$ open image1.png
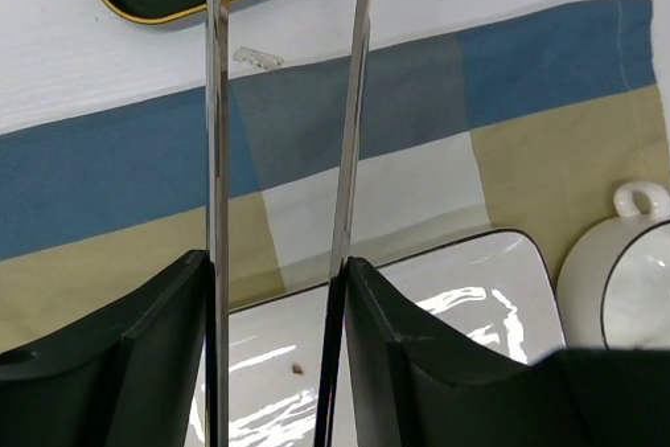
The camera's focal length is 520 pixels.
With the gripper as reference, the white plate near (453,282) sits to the right.
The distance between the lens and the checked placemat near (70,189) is 28.7 cm.
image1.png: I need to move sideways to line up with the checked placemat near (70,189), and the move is 11.9 cm to the left.
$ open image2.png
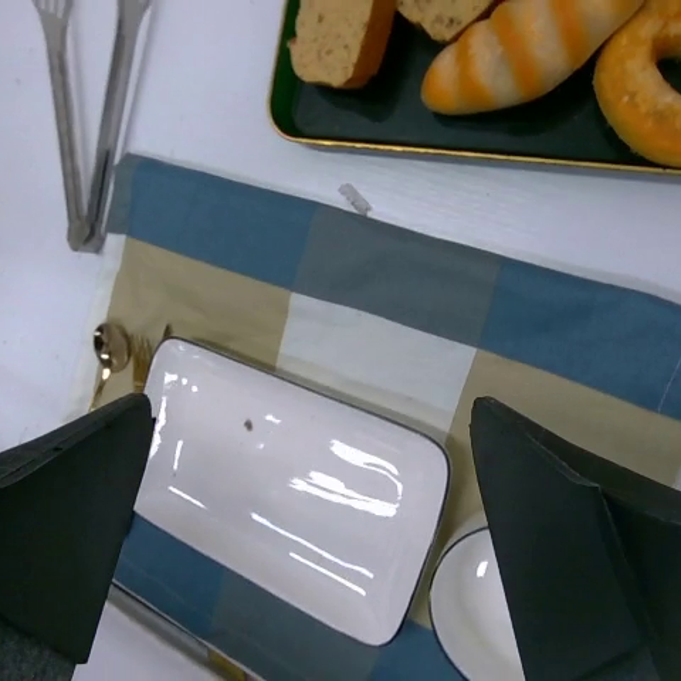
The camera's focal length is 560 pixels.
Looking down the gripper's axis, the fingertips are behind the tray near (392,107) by 29.6 cm.
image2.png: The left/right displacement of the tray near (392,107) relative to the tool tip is 4.8 cm to the right.
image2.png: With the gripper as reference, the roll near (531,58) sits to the right.
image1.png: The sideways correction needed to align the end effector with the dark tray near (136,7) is 8.7 cm to the left.
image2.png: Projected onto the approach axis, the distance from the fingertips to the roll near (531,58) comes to 23.9 cm.
